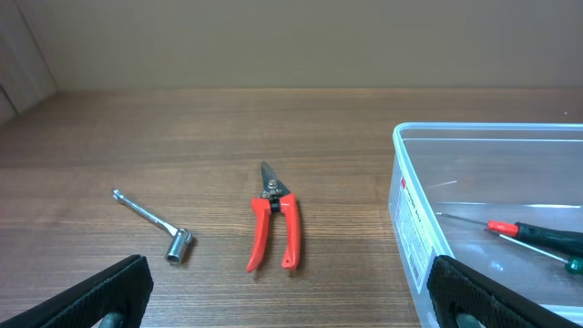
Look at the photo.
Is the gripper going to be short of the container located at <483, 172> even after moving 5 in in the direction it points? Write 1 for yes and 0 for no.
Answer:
1
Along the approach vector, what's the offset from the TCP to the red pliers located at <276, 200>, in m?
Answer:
Still 0.215 m.
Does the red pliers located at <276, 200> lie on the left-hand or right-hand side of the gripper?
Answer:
Left, judging by the image.
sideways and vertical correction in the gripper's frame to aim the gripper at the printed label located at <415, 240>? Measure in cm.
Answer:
You'd move 8.9 cm to the right and 7.1 cm down.
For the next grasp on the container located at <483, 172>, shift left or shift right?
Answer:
My answer: right.
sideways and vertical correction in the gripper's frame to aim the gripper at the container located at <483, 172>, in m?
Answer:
To center the container located at <483, 172> on the tool axis, the gripper moves 0.201 m to the right and 0.071 m down.
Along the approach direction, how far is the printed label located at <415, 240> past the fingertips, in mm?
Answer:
Around 96 mm forward.
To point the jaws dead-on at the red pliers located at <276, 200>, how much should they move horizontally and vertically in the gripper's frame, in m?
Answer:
To center the red pliers located at <276, 200> on the tool axis, the gripper moves 0.018 m to the left and 0.113 m down.
